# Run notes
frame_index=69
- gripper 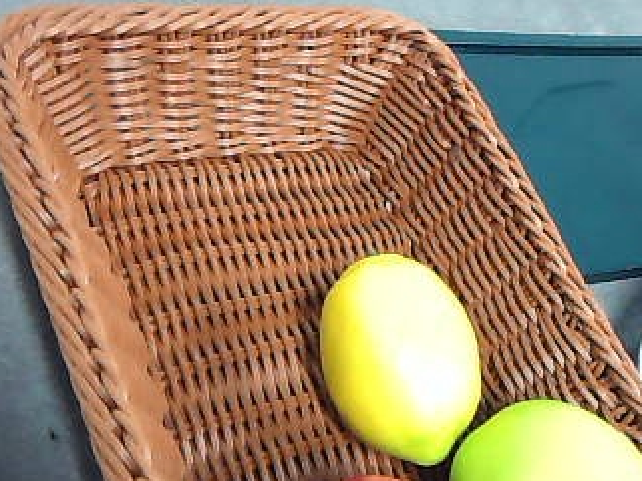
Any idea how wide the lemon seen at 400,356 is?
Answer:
Approx. 5.7cm.
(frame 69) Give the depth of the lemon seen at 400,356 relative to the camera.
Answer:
Approx. 30.5cm.
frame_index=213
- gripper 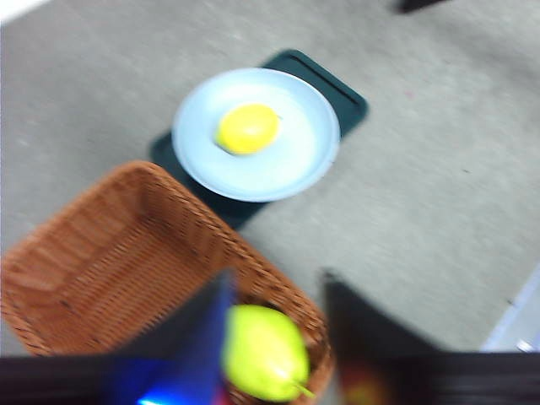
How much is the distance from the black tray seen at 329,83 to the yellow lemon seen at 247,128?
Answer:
Approx. 16.5cm.
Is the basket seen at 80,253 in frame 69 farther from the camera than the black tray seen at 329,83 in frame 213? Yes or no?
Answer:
No.
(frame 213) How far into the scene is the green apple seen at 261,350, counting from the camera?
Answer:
Approx. 30.8cm.
